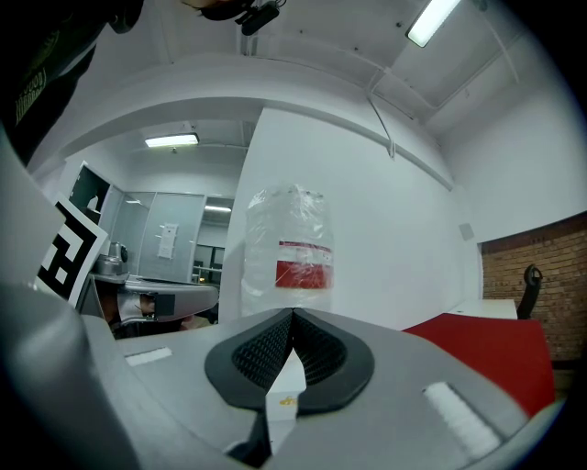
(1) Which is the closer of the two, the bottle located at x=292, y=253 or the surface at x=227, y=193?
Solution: The bottle located at x=292, y=253, I think.
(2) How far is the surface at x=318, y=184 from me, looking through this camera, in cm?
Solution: I'd say 66 cm.
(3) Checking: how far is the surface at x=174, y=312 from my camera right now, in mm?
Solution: Around 87 mm.
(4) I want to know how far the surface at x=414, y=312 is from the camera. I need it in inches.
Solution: Looks like 26 in.
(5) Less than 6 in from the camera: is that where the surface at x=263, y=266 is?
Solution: No
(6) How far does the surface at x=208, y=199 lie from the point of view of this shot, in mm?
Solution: About 2332 mm.
